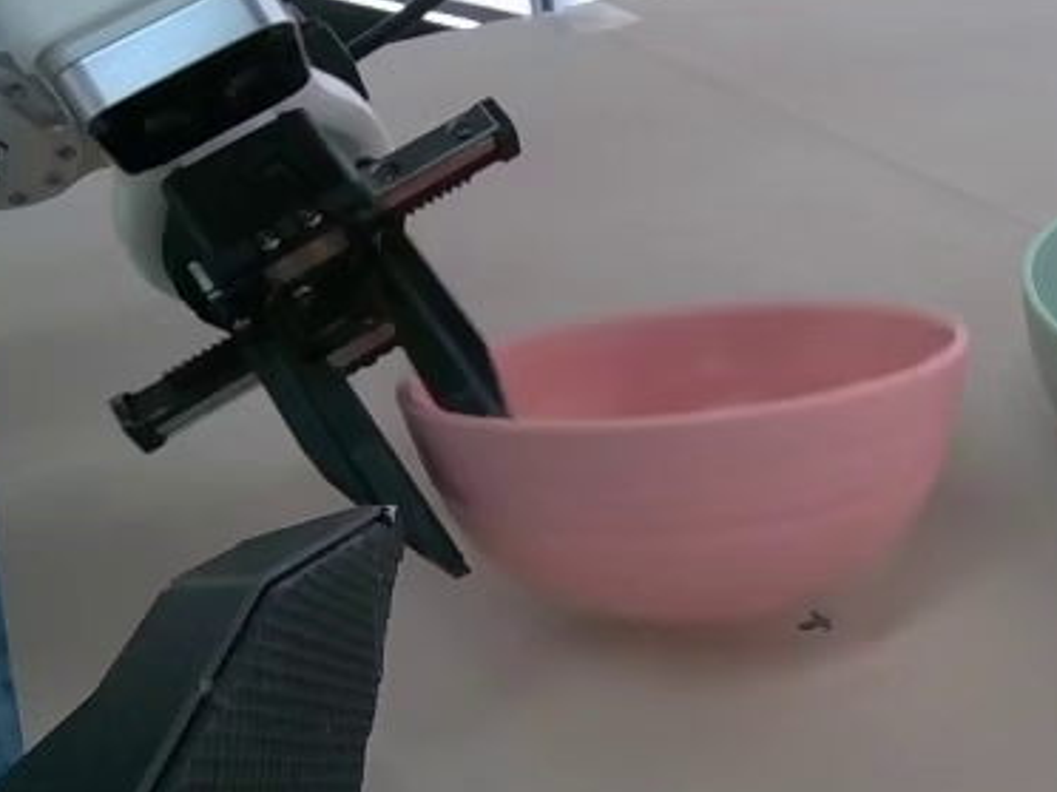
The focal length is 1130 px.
Set the gripper width for the pink bowl: how wide is it?
(A) 11cm
(B) 4cm
(C) 7cm
(D) 2cm
(A) 11cm
Camera distance of the pink bowl?
(A) 45cm
(B) 22cm
(B) 22cm
